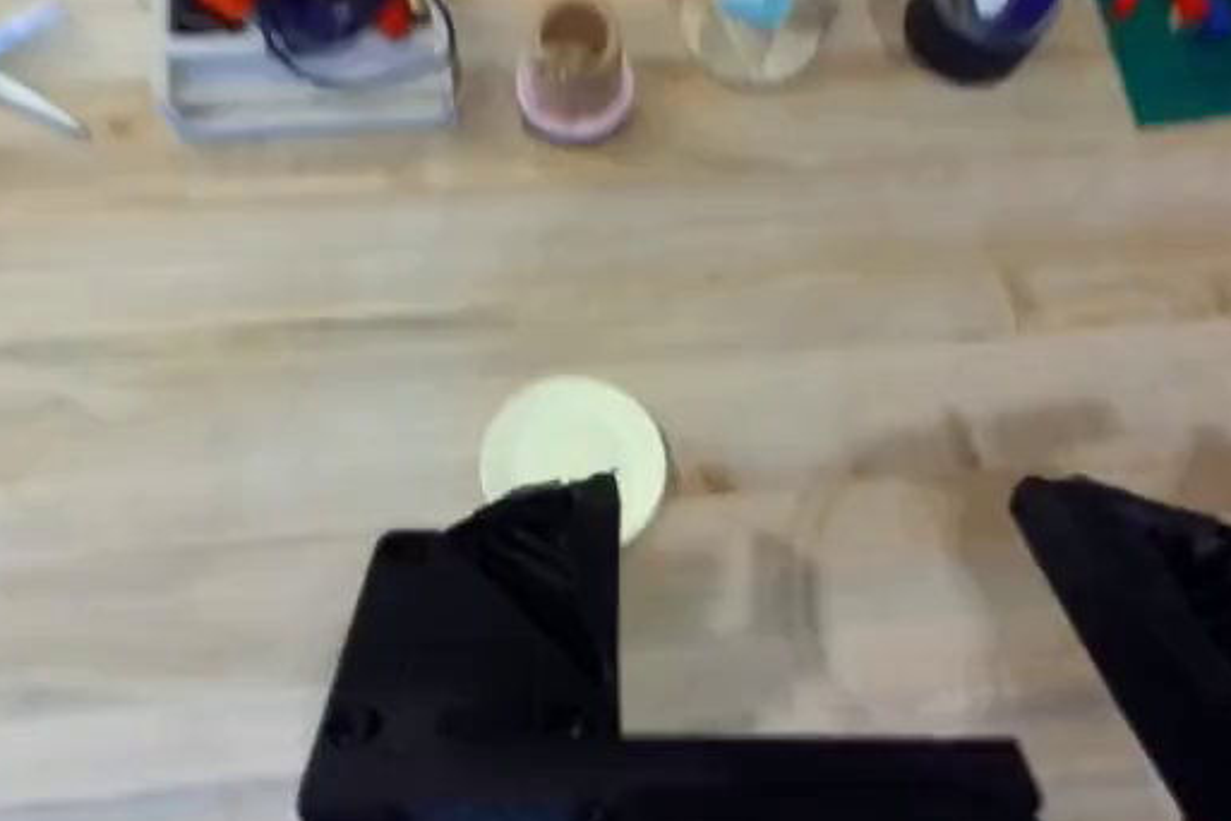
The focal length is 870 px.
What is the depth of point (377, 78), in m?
0.560
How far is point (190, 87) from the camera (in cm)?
56.9
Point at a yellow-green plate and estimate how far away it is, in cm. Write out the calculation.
Pixel: (574, 442)
Edge pixels: (491, 423), (671, 482)
Size in the image = sqrt((671 - 491)**2 + (482 - 423)**2) = 189 px
Real size ~ 11.9 cm
Depth = focal length * real size / size in the image = 870 * 11.9 / 189 = 54.8 cm
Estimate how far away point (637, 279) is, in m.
0.582
